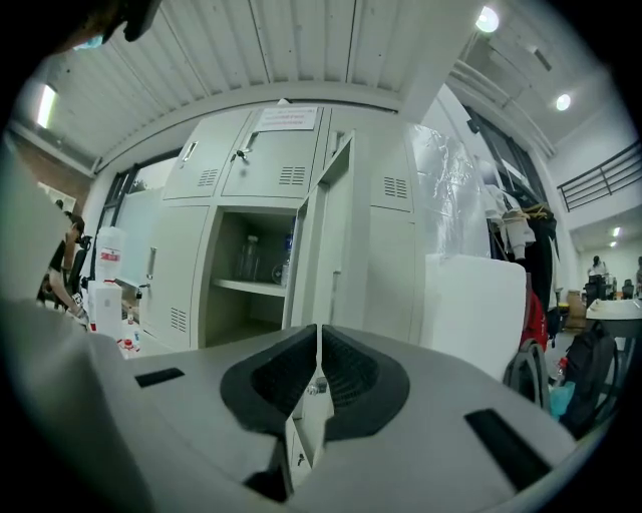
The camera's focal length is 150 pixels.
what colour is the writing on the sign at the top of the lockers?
red
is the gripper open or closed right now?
the gripper looks closed or very nearly closed, with only a thin gap between its jaws.
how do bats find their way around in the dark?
most bats use echolocation, making high-pitched sounds and listening for the echoes.
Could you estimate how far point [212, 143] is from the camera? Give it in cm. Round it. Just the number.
43
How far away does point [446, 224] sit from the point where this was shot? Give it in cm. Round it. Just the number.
44
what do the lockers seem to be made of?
painted metal
